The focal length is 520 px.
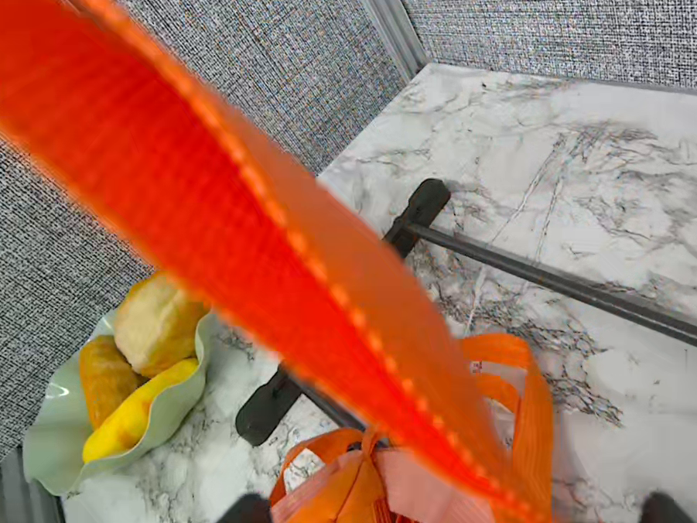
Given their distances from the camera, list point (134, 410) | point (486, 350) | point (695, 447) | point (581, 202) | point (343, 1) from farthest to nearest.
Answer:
1. point (343, 1)
2. point (134, 410)
3. point (581, 202)
4. point (486, 350)
5. point (695, 447)

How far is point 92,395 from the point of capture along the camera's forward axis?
62.7 centimetres

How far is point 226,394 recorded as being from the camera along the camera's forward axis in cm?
61.0

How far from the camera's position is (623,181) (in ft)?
1.50

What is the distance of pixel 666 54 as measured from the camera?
495 millimetres

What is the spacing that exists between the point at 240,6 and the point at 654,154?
0.57 m

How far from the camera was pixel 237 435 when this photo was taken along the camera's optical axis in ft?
1.83

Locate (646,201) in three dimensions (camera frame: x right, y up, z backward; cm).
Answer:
(27.4, 5.2, -43.1)

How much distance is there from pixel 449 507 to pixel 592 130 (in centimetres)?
39.7

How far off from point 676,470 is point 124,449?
1.636 ft

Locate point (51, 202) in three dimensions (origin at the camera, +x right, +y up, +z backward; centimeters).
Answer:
(-34.5, 7.0, -71.4)

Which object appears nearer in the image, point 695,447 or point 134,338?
point 695,447

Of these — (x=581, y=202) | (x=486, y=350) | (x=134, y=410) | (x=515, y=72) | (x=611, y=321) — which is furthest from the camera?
(x=515, y=72)

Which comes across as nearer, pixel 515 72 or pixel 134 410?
pixel 134 410

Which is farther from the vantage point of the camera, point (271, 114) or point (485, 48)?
point (271, 114)

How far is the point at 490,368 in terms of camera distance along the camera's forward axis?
0.42m

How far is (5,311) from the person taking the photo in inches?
28.68

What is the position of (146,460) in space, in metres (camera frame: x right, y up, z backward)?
(-0.201, -0.193, -0.615)

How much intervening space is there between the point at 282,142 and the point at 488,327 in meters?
0.50

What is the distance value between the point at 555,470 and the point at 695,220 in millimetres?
230

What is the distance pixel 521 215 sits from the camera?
51.2cm

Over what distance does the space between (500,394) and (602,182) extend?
23.1 cm

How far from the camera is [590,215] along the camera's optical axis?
0.46 meters
